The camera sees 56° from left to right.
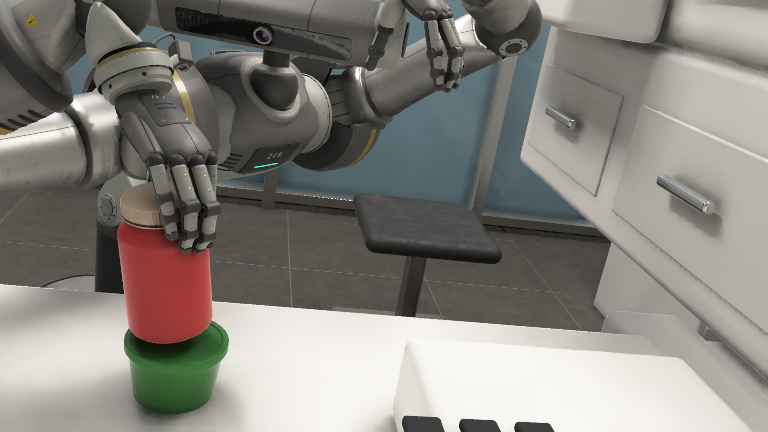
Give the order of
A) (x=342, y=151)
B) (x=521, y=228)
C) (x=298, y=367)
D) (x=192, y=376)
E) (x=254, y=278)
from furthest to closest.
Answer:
1. (x=521, y=228)
2. (x=254, y=278)
3. (x=342, y=151)
4. (x=298, y=367)
5. (x=192, y=376)

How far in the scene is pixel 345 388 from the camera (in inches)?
29.23

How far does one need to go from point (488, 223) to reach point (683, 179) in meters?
2.75

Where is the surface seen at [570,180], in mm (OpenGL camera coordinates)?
(392, 75, -1504)

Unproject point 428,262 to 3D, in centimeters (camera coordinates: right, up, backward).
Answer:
(20.8, -21.8, -334.8)

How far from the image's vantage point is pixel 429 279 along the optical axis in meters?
3.17

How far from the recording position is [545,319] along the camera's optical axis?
298.1 centimetres

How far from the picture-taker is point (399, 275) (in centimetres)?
315.4

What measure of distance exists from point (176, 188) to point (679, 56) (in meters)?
0.91

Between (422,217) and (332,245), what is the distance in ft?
3.74

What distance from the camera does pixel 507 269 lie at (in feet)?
11.25

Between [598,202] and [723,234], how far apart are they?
383 mm

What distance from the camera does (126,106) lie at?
594 millimetres

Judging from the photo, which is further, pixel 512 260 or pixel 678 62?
pixel 512 260

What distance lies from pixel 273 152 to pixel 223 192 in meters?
2.63

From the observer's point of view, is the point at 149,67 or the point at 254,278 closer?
the point at 149,67

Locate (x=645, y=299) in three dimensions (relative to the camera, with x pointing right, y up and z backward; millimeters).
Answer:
(1020, -326, -2789)

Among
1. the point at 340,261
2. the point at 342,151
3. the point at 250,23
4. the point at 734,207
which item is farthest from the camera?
the point at 340,261

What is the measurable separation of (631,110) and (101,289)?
0.99 m

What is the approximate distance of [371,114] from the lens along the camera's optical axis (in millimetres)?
1135

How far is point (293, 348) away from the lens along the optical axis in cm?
79.9

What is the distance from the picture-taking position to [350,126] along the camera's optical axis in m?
1.17

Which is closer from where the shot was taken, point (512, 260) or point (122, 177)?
point (122, 177)
